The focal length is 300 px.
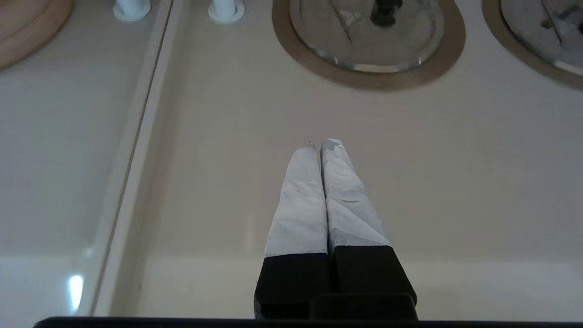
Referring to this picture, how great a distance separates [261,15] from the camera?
1.571ft

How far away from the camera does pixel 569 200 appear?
1.193ft

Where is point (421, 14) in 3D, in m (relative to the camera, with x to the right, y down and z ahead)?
(0.205, -0.245, 0.466)

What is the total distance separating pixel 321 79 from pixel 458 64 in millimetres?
213

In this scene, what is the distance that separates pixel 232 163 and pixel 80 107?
0.224 meters

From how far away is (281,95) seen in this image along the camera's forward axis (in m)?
0.413

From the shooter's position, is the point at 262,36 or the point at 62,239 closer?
the point at 62,239

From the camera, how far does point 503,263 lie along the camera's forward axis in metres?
0.334

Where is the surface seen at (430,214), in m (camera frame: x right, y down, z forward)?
(0.166, 0.056, 0.356)

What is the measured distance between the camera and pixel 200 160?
375 millimetres

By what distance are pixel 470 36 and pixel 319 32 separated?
9.82 inches

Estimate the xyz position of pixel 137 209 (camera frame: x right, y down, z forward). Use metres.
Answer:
(-0.175, 0.046, 0.333)

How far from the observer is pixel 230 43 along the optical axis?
0.450 meters

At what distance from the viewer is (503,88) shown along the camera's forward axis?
43.0 cm

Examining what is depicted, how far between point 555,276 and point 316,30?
437 millimetres

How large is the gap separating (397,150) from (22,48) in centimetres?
54.2

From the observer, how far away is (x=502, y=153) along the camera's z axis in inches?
15.33

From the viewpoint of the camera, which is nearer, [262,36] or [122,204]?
[122,204]

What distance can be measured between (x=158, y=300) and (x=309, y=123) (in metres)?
0.275

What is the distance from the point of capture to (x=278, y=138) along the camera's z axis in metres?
0.388
